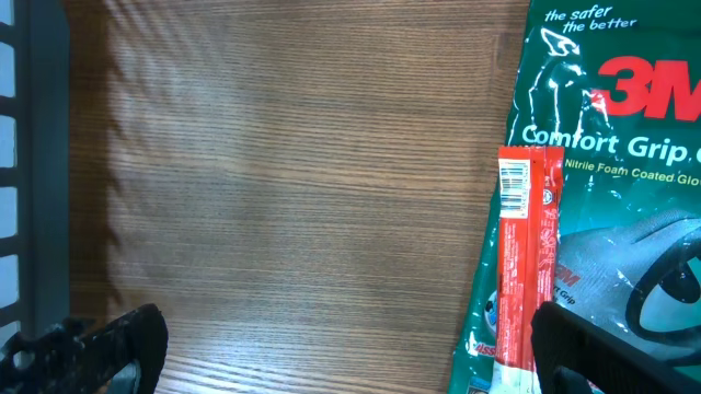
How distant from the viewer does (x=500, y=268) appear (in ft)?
0.647

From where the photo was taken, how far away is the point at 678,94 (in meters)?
0.169

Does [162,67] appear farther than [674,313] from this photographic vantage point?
Yes

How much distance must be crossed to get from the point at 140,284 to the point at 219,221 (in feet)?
0.232

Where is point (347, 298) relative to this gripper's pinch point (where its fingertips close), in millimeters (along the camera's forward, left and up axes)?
(128, 1, -29)

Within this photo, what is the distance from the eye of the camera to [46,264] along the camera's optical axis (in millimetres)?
218

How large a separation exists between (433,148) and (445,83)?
39mm

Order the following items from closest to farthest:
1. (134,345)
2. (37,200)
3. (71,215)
(134,345), (37,200), (71,215)

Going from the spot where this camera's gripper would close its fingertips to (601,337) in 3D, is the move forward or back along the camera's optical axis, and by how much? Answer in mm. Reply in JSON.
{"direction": "back", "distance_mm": 23}

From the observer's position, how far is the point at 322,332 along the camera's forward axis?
0.226 m

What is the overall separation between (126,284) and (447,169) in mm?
223

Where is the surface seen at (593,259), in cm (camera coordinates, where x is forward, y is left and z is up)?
(18.7, -12.8, -3.3)

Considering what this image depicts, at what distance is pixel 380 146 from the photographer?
0.216 metres

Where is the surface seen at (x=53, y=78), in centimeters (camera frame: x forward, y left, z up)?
(21.7, 18.4, 7.4)

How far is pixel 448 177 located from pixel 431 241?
4.0 centimetres

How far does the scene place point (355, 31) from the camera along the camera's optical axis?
213 millimetres

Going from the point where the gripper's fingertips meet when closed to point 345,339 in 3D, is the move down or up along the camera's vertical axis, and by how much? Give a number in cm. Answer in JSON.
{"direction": "down", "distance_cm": 5.6}

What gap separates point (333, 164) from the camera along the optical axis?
0.219 metres

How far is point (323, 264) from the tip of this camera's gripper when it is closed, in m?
0.130

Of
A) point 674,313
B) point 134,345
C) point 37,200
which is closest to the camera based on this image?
point 134,345

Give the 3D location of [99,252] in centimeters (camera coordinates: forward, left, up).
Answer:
(23.7, 17.0, -3.6)

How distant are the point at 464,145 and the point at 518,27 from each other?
0.242ft

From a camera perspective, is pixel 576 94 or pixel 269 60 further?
pixel 269 60

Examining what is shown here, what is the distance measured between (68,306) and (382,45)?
0.271m

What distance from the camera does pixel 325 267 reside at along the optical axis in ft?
0.734

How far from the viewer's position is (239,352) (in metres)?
0.232

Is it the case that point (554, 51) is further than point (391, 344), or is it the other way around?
point (391, 344)
